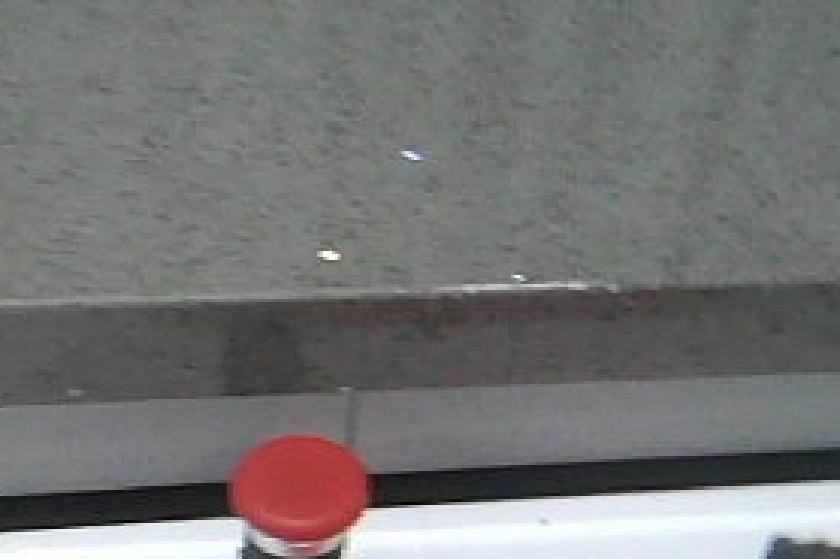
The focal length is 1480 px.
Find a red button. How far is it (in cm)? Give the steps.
Location: (300, 491)
Edges: (231, 489), (367, 489)
Span in pixels = 367 − 231 = 136 px
Physical span ≈ 3.8 cm
Distance = focal length × physical span / span in pixels = 1480 × 3.8 / 136 = 41.4 cm
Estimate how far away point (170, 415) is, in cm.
48.0
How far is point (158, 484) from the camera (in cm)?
50.6
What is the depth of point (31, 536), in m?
0.494
